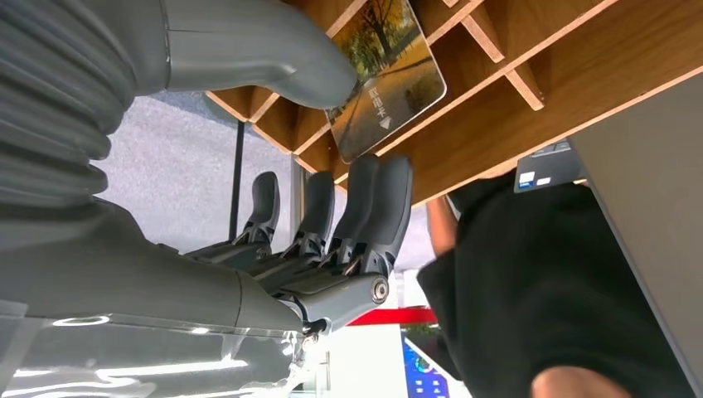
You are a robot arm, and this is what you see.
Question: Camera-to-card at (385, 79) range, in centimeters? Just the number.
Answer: 13.4

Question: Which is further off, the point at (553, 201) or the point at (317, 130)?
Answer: point at (553, 201)

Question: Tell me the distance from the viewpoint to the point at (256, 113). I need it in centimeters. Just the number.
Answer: 16.0

